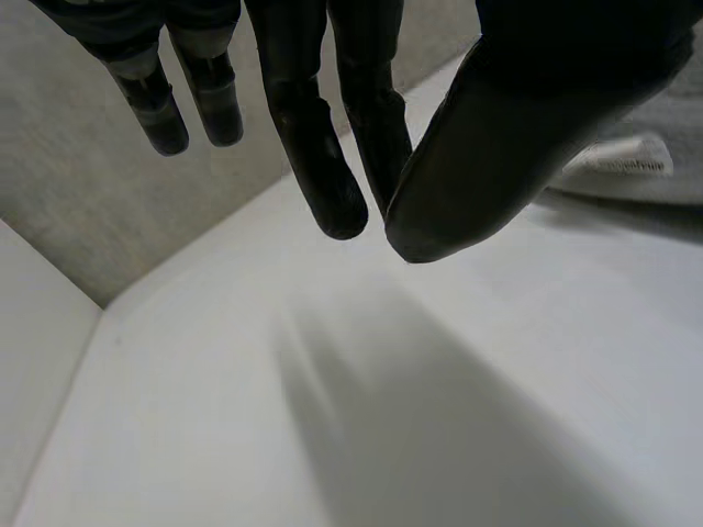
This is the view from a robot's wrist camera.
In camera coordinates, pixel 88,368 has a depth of 494 mm.
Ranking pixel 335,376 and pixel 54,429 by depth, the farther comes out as pixel 54,429.
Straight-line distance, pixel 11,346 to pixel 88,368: 80 mm.
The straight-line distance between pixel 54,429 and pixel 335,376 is 324 mm.
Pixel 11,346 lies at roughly 439 mm from the camera.
